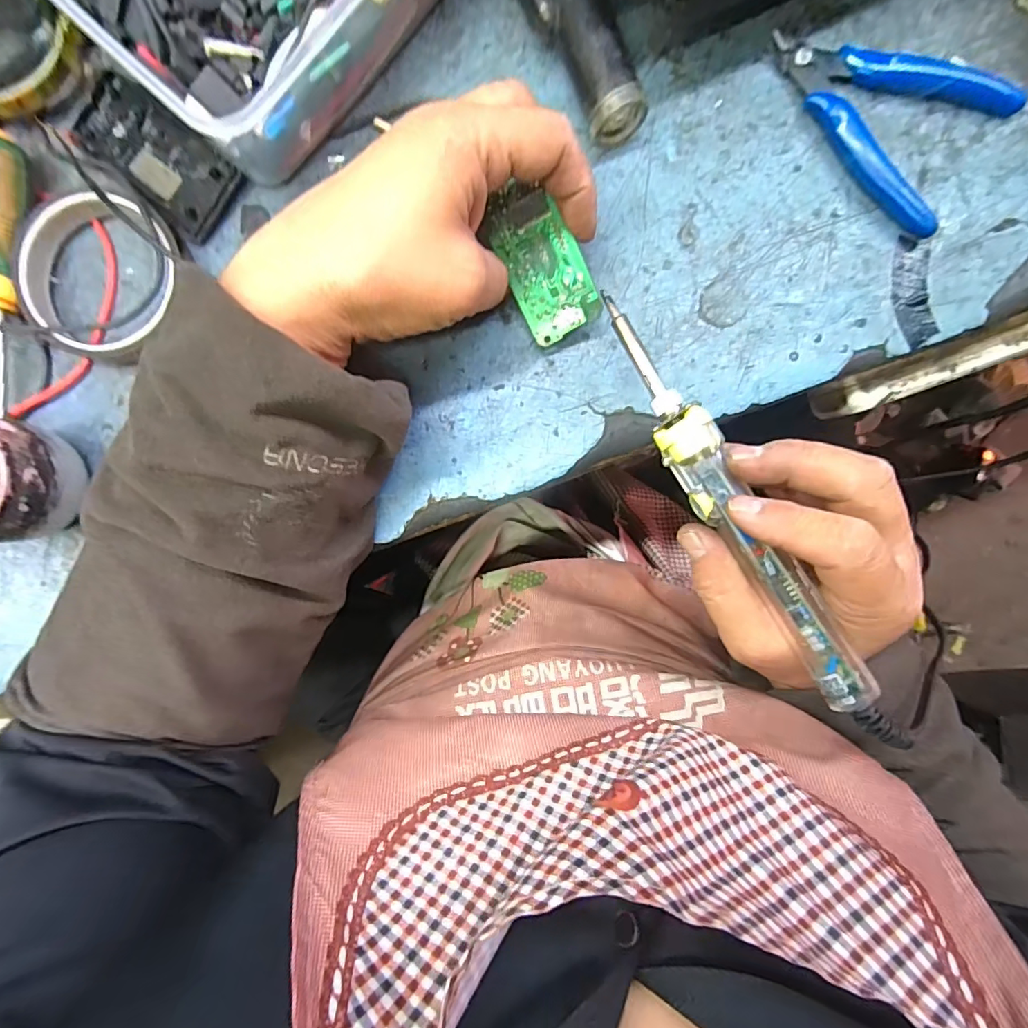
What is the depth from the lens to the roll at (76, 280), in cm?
28.4
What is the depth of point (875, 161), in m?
0.256
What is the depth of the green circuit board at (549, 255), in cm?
26.1
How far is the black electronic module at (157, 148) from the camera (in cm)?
28.5
